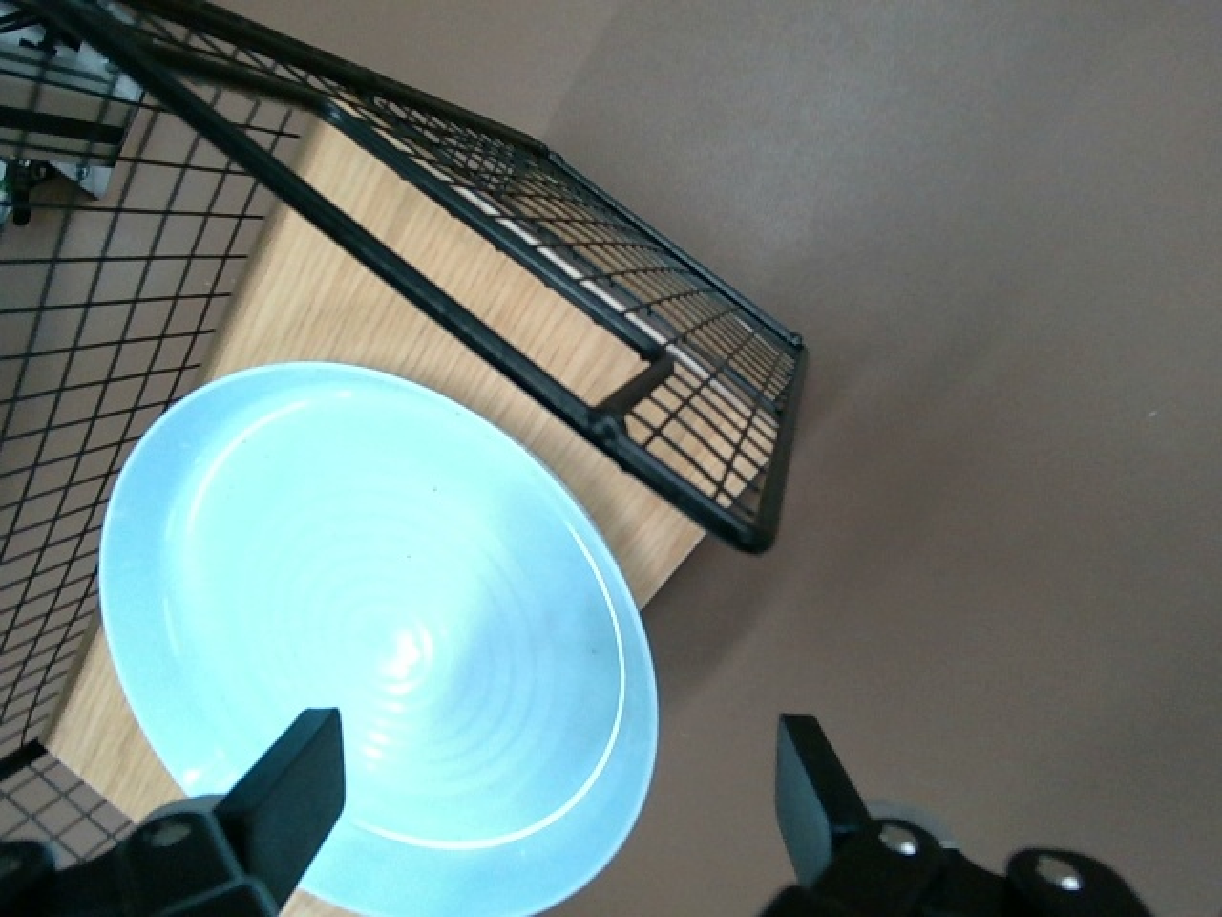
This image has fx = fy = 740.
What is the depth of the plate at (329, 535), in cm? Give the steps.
Actual size ≈ 18.3 cm
Opposite edges: (138, 445), (624, 837)
Size in pixels = √((624 − 138)² + (837 − 445)²) = 624 px
Depth = focal length × actual size / size in pixels = 740 × 18.3 / 624 = 21.7 cm
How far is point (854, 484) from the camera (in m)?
0.349
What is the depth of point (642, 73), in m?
0.328
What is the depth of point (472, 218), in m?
0.156
